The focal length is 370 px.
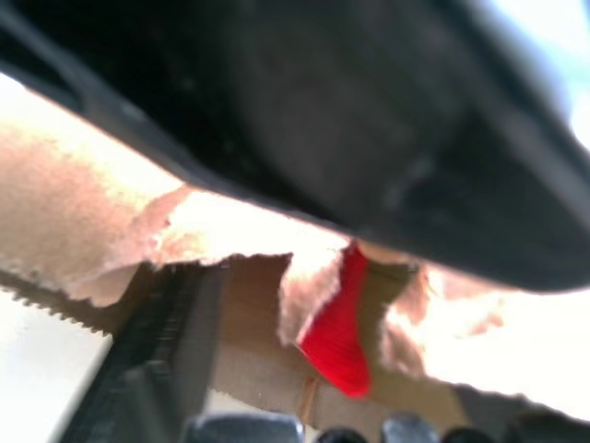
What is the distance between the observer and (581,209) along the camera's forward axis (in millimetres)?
57

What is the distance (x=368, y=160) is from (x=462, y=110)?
0.015 metres

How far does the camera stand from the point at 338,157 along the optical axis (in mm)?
60

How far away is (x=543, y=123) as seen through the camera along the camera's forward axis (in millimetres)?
53

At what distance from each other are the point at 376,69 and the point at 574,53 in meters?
0.032

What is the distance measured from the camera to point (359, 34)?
0.163 ft

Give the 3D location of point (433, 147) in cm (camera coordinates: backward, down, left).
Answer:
(-5.6, -1.1, -2.2)

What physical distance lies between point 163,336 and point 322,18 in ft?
0.179

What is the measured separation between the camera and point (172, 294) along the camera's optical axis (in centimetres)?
6.5

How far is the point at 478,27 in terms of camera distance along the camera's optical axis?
0.165 ft

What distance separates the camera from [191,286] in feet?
0.218

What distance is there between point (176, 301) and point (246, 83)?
39mm

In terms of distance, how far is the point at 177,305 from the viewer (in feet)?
0.211

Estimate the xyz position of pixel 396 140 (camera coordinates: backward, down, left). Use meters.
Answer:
(-0.056, -0.012, -0.017)

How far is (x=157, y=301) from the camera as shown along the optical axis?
0.065 meters

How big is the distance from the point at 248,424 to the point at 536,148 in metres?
0.060

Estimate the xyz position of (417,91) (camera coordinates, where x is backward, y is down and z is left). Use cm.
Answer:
(-5.2, -1.9, -1.8)

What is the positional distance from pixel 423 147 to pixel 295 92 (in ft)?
0.070
